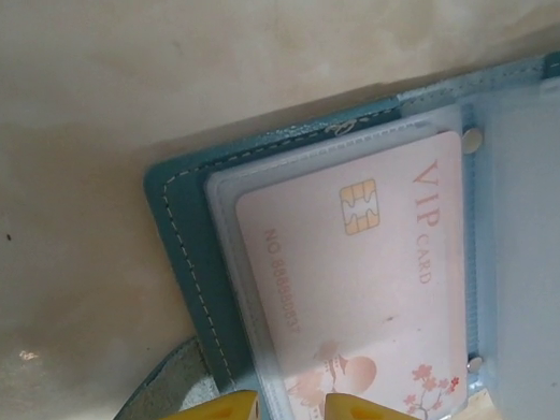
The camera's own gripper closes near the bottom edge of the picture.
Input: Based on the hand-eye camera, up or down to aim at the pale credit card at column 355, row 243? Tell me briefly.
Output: Camera frame says up.
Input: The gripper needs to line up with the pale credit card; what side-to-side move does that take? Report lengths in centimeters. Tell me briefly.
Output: Something like 1.4 centimeters to the right.
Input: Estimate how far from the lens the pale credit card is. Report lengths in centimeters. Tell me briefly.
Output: That's 9.6 centimeters.
